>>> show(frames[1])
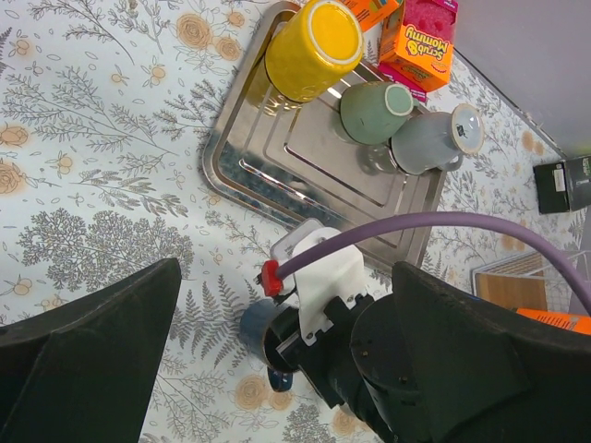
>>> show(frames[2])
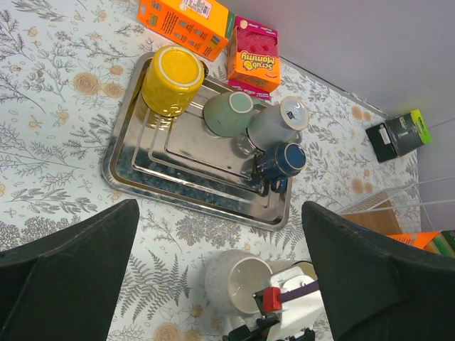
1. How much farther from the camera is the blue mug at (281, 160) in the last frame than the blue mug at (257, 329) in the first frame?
5.4 inches
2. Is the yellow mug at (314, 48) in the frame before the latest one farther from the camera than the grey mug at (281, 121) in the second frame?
no
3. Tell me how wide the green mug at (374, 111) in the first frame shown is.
3.4 inches
